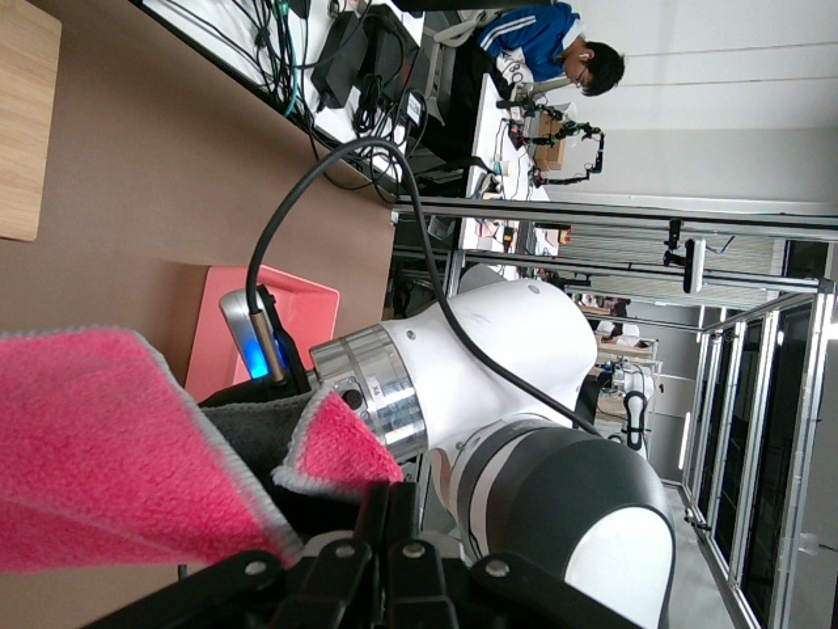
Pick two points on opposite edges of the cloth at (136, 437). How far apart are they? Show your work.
True span ≈ 7.6 cm
Edges: (131, 332), (144, 563)
Span in the image = √((144 − 131)² + (563 − 332)²) = 231 px
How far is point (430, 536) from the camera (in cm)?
13.7
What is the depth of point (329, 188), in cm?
111.3
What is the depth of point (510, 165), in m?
2.504
